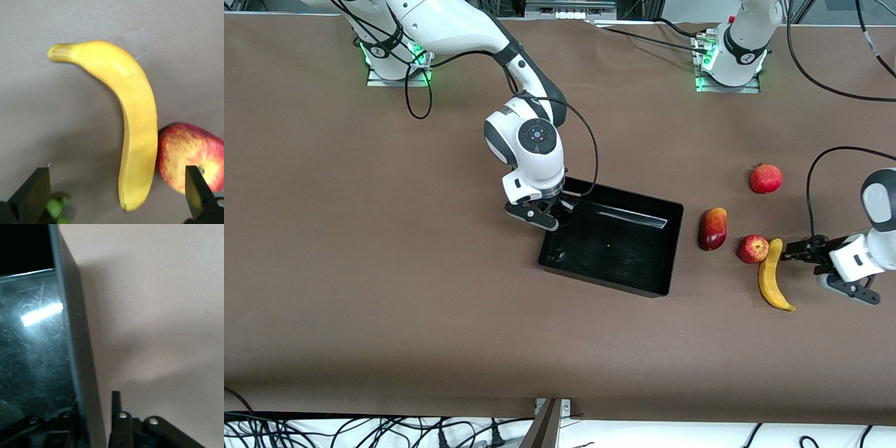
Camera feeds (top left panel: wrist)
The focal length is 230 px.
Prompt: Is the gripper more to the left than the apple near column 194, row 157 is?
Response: yes

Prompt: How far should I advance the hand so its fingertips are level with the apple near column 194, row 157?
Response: approximately 5 centimeters

